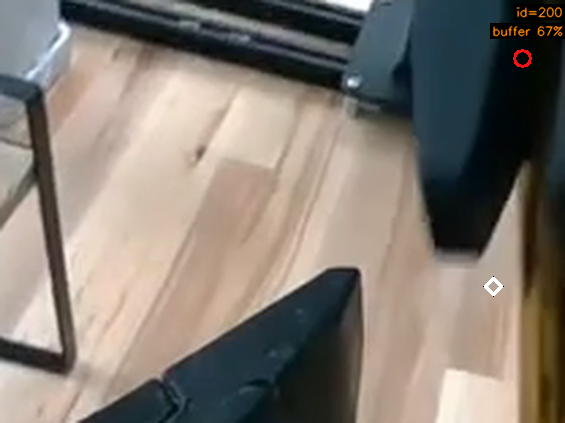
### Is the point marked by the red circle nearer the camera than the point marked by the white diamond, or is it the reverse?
The point marked by the red circle

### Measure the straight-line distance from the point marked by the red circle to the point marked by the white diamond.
47.1 centimetres

